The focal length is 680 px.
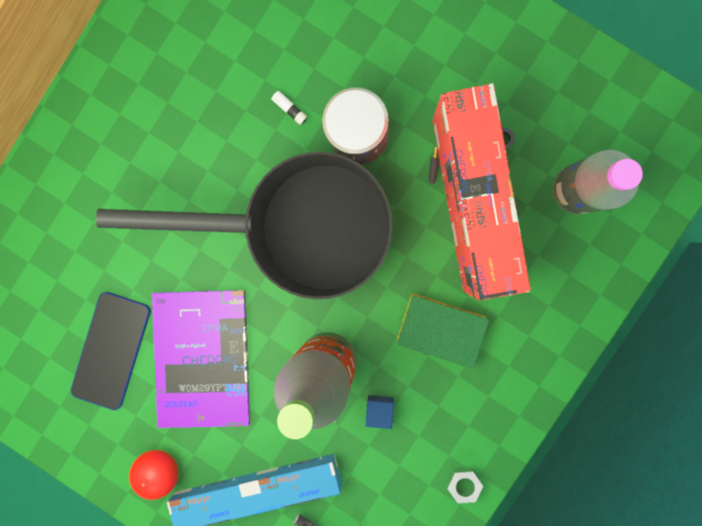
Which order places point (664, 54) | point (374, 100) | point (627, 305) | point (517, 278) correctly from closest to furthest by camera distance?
1. point (517, 278)
2. point (374, 100)
3. point (627, 305)
4. point (664, 54)

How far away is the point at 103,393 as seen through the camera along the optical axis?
2.902 ft

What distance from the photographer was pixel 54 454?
89.9cm

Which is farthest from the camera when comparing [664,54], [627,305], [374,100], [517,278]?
[664,54]

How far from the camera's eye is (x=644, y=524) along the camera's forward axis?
1059mm

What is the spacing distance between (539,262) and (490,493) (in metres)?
0.302

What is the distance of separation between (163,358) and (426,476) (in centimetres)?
37.2

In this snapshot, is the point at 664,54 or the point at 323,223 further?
the point at 664,54

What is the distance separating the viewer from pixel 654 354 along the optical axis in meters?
1.378

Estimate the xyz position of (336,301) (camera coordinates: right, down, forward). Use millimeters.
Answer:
(-19, 49, 872)

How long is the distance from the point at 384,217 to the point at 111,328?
0.384 m

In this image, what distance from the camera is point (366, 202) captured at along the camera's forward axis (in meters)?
0.863

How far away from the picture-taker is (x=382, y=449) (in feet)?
2.867

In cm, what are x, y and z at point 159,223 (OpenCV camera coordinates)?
(-21.8, -4.5, 76.9)

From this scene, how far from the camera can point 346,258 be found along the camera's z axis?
0.866 metres

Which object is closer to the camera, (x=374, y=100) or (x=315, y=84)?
(x=374, y=100)

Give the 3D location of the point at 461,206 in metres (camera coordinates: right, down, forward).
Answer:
(0.117, -0.060, 0.715)

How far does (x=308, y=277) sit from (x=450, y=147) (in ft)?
0.867

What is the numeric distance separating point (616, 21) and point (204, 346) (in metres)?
1.235

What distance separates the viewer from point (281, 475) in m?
0.844

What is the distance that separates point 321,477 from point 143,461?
0.224 metres

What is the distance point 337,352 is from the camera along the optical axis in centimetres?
75.0

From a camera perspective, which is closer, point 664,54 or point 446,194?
point 446,194
